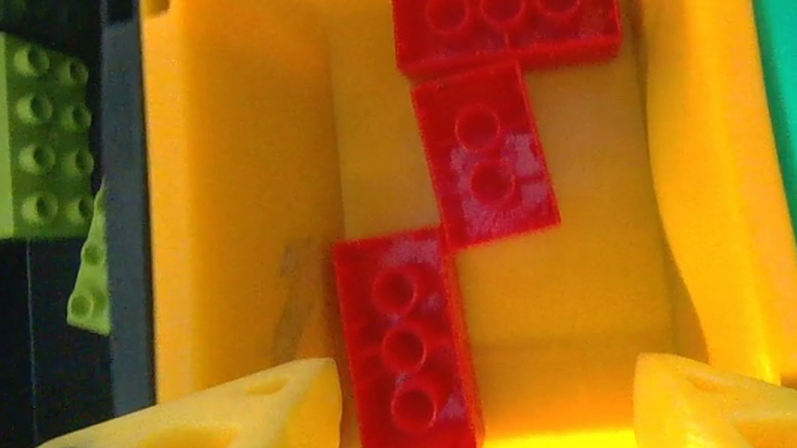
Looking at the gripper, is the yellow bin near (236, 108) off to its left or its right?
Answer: Left
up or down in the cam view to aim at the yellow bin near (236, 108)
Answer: Up
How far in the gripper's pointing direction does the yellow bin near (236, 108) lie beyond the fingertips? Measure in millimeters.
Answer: About 59 mm
